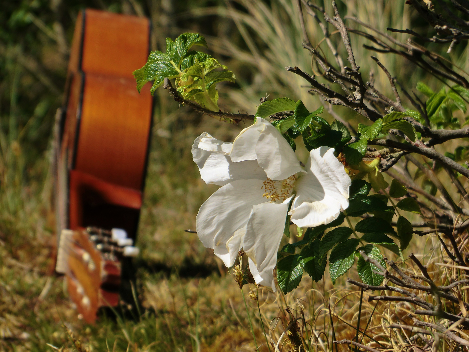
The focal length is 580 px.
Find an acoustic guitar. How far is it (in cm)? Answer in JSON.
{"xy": [102, 157], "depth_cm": 89.8}
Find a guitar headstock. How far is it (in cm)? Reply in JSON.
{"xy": [93, 266], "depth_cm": 76.7}
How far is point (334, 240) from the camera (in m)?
0.46
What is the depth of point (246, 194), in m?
0.47
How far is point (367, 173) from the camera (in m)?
0.46
